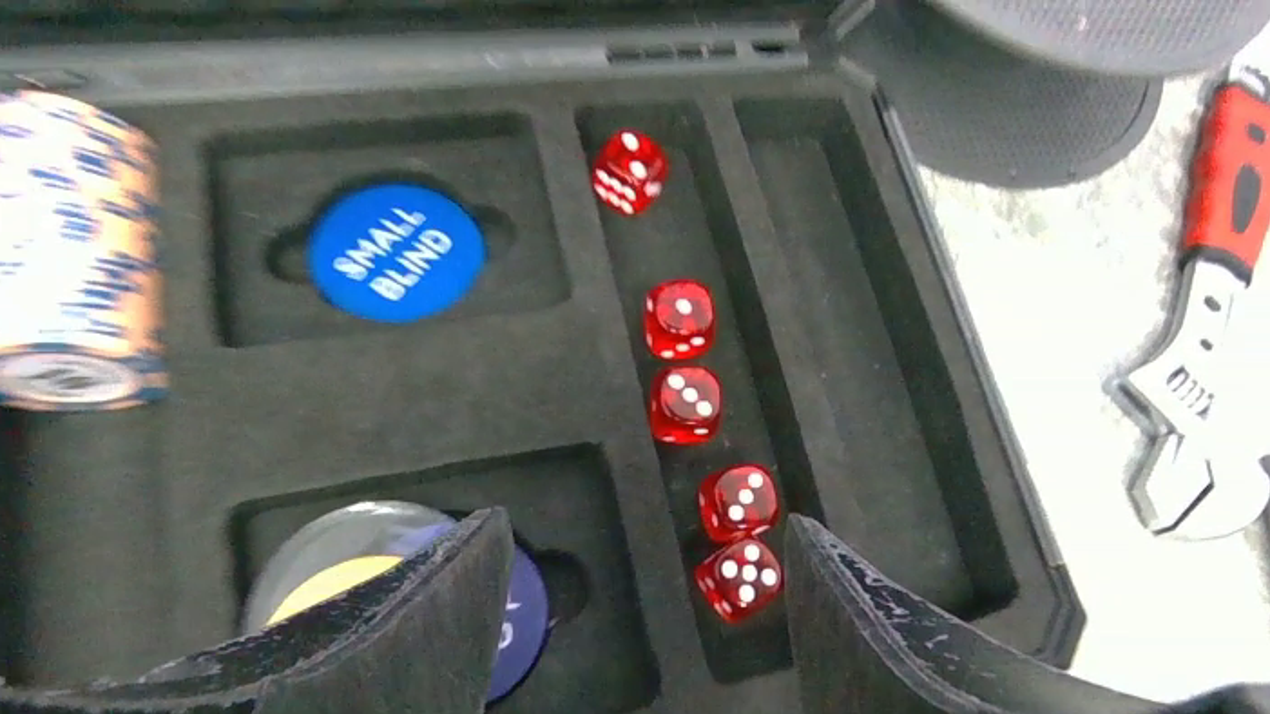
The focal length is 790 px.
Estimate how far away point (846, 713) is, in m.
0.09
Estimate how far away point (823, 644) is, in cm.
10.8
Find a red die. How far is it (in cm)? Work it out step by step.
Location: (629, 164)
Opposite edges: (603, 146), (655, 199)
Size in pixels = √((655 − 603)² + (199 − 146)²) = 74 px
Real size ≈ 2.2 cm
Depth = focal length × real size ÷ size in pixels = 790 × 2.2 ÷ 74 = 23.5 cm
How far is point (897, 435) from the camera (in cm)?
24.7
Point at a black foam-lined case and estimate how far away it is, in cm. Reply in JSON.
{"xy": [100, 521], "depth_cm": 19.3}
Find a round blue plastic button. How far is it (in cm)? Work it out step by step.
Location: (394, 252)
Opposite edges: (308, 253), (484, 253)
Size in pixels = 484 − 308 = 176 px
Real size ≈ 4.9 cm
Depth = focal length × real size ÷ size in pixels = 790 × 4.9 ÷ 176 = 22.0 cm
